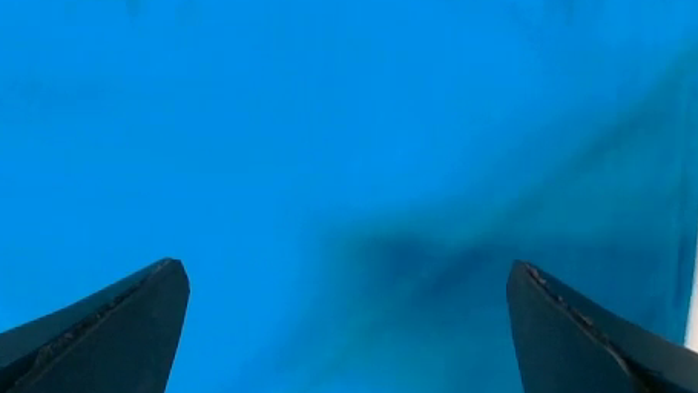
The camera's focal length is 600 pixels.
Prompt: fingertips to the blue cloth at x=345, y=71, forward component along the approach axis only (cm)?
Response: 9.4

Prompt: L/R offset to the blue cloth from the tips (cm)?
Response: left 0.4

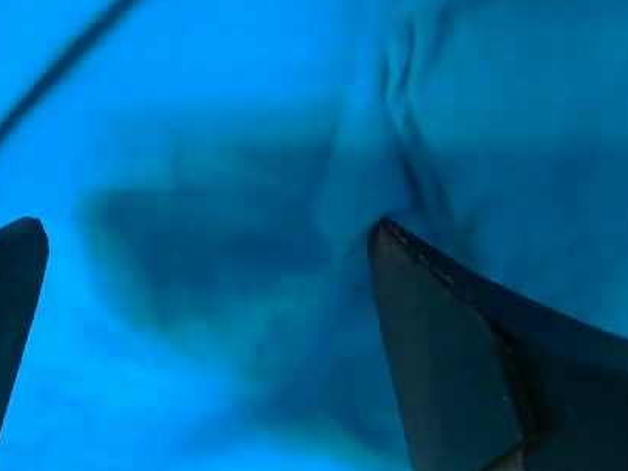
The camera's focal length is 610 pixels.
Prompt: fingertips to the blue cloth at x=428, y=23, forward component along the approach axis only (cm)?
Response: 2.3

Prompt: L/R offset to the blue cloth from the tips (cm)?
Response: right 4.8

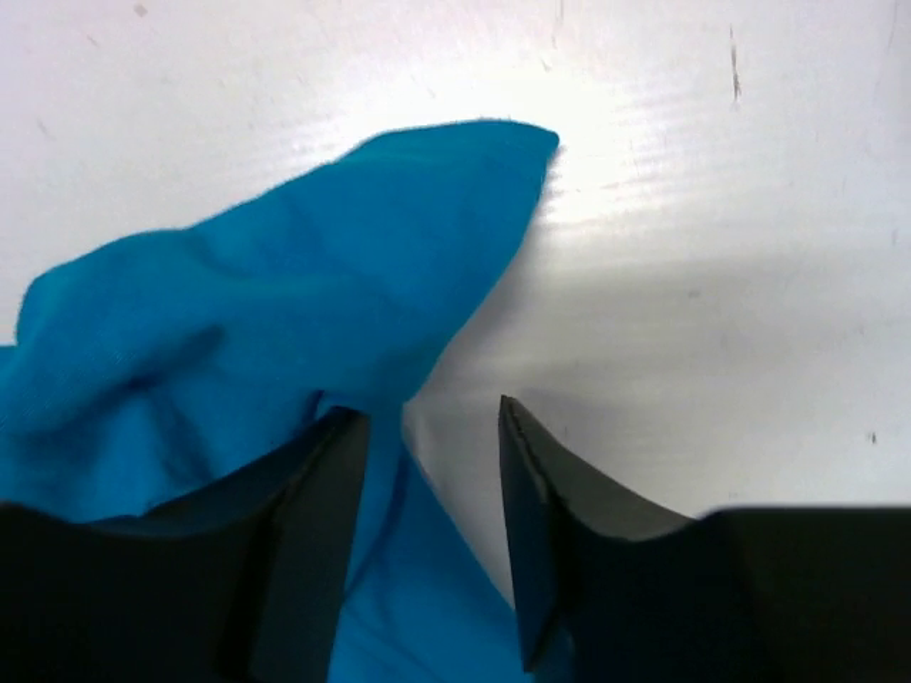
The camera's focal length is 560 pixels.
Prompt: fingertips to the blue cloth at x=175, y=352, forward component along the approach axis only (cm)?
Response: 1.0

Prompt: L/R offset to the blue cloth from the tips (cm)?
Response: left 6.8

